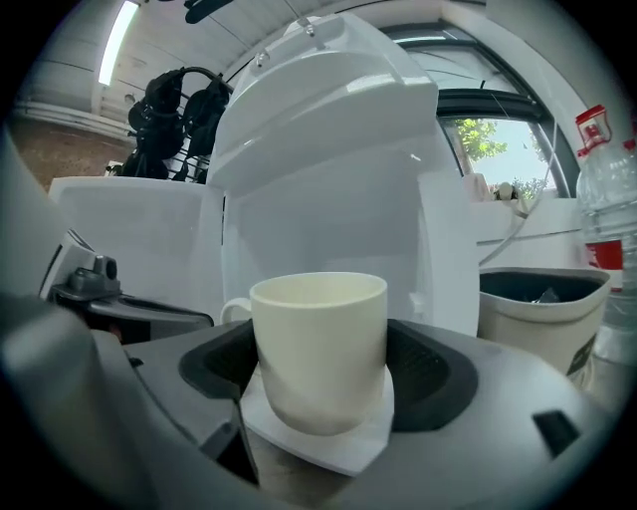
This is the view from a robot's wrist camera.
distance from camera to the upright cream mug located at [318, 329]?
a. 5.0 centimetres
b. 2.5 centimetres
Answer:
a.
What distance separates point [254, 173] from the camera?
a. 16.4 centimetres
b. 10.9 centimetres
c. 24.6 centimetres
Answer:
a.
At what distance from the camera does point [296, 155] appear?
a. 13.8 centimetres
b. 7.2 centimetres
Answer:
a.
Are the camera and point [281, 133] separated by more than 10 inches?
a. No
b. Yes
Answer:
a.
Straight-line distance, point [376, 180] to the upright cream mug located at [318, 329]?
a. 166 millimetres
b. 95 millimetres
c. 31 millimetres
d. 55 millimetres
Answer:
a.
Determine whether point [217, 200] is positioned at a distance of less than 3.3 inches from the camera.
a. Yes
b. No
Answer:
b.
